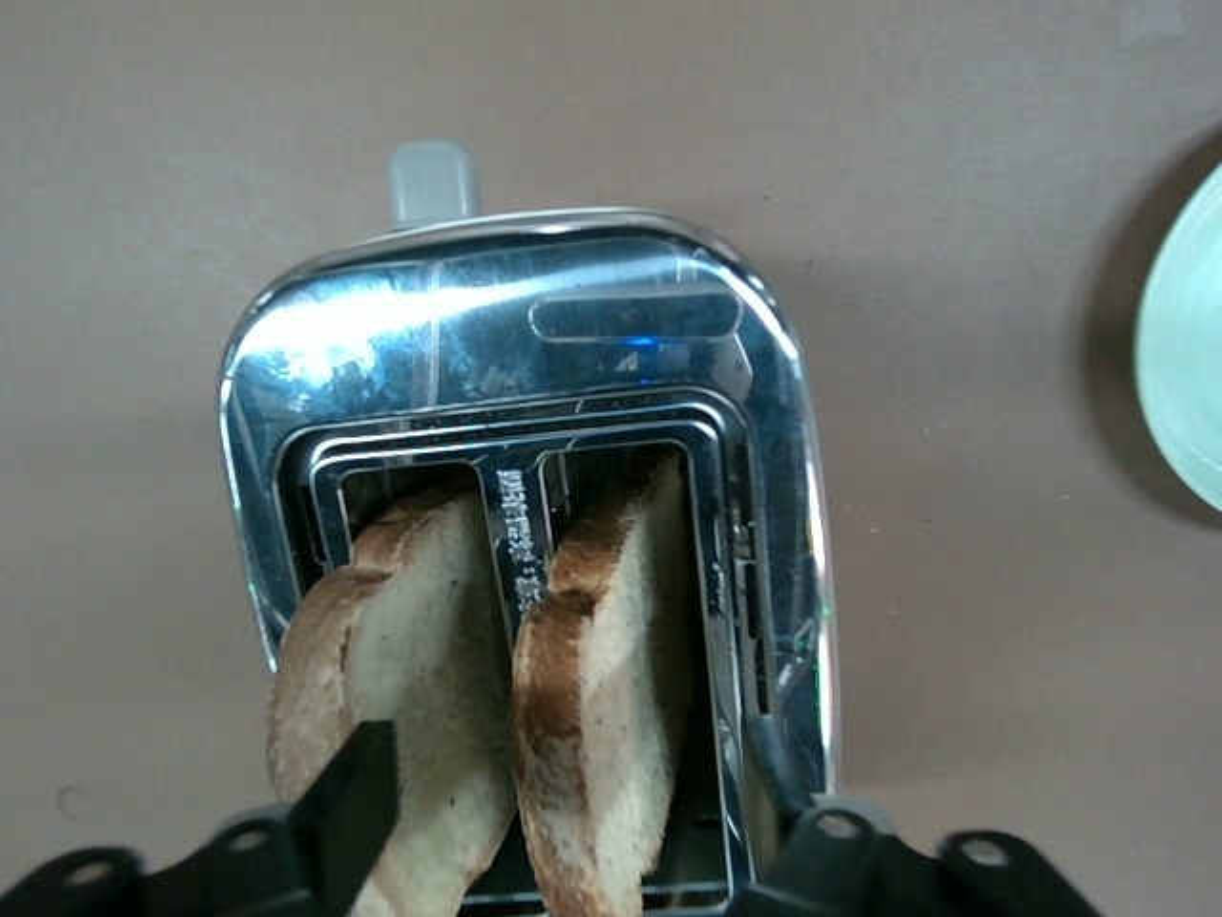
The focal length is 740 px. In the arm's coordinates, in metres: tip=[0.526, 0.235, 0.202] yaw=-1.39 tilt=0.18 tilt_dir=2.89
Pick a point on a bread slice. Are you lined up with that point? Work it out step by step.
Bread slice: pixel (600, 654)
Going straight down, the gripper lands at: (570, 746)
Gap right in the picture ≈ 0.006 m
Gap up in the picture ≈ 0.018 m
Picture right, in the arm's axes = (cos(yaw), sin(yaw)) = (cos(-1.39), sin(-1.39)) = (0.180, -0.984)
Picture up, in the arm's axes = (-sin(yaw), cos(yaw)) = (0.984, 0.180)
Move = gap right × picture right + gap up × picture up = 0.006 × (0.180, -0.984) + 0.018 × (0.984, 0.180) = (0.019, -0.003) m
Goal = tip + move = (0.526, 0.235) + (0.019, -0.003) = (0.545, 0.232) m
Length of the move = √(0.019² + (-0.003)²) = 0.019 m
Lined up (within 0.02 m)? 0.019 < 0.02, so yes
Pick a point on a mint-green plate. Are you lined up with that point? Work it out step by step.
Mint-green plate: pixel (1180, 300)
Going straight down, the gripper lands at: (570, 746)
Gap right in the picture ≈ 0.243 m
Gap up in the picture ≈ 0.087 m
Picture right, in the arm's axes = (cos(yaw), sin(yaw)) = (cos(-1.39), sin(-1.39)) = (0.180, -0.984)
Picture up, in the arm's axes = (-sin(yaw), cos(yaw)) = (0.984, 0.180)
Move = gap right × picture right + gap up × picture up = 0.243 × (0.180, -0.984) + 0.087 × (0.984, 0.180) = (0.129, -0.223) m
Goal = tip + move = (0.526, 0.235) + (0.129, -0.223) = (0.655, 0.012) m
Length of the move = √(0.129² + (-0.223)²) = 0.258 m
Lined up (within 0.02 m)? 0.258 ≥ 0.02, so no
